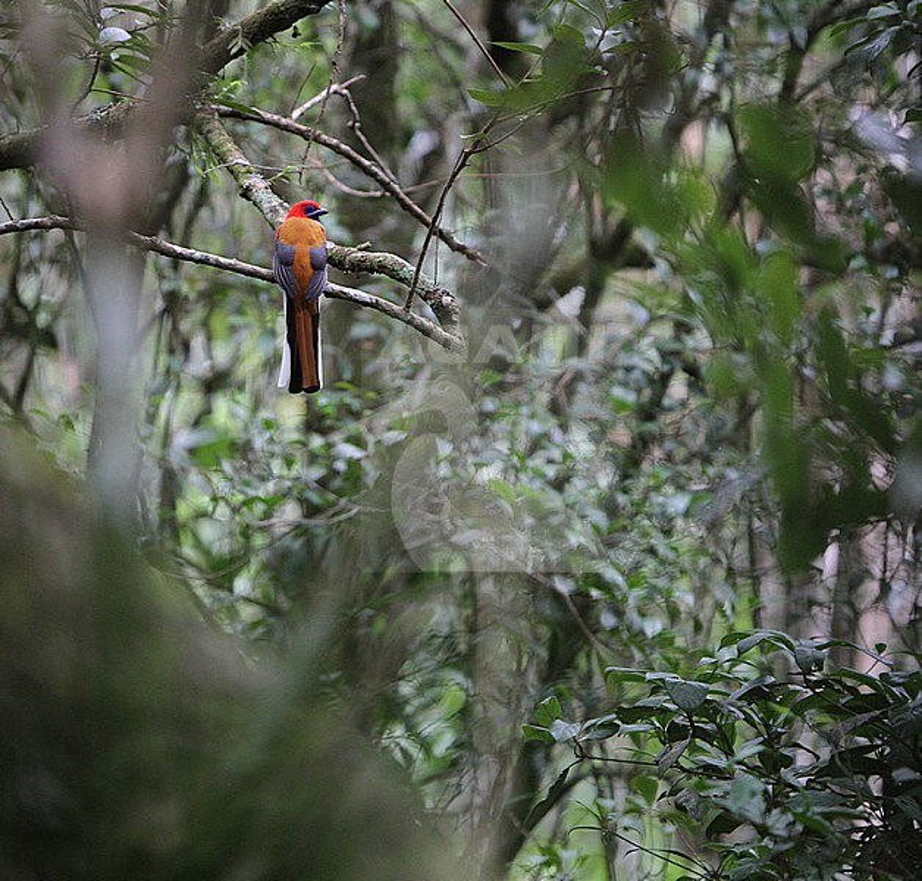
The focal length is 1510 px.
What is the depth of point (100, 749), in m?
1.64
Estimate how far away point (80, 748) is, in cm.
163.2
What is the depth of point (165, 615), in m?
1.72
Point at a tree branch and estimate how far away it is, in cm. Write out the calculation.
Position in the image: (361, 166)
Edges: (218, 107), (485, 260)
Span in pixels = √((485 − 218)² + (260 − 107)²) = 308 px
Physical span ≈ 58.6 cm
Distance from the camera = focal length × physical span / span in pixels = 1510 × 58.6 / 308 = 287.3 cm
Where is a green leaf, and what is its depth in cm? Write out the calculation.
Position in the image: (548, 799)
Edges: (527, 827), (571, 765)
Span in pixels = √((571 − 527)² + (827 − 765)²) = 76 px
Physical span ≈ 10.6 cm
Distance from the camera = focal length × physical span / span in pixels = 1510 × 10.6 / 76 = 210.6 cm
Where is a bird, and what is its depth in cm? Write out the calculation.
Position in the image: (301, 294)
Edges: (301, 391), (303, 200)
Span in pixels = √((303 − 301)² + (391 − 200)²) = 191 px
Physical span ≈ 31.7 cm
Distance from the camera = focal length × physical span / span in pixels = 1510 × 31.7 / 191 = 250.6 cm
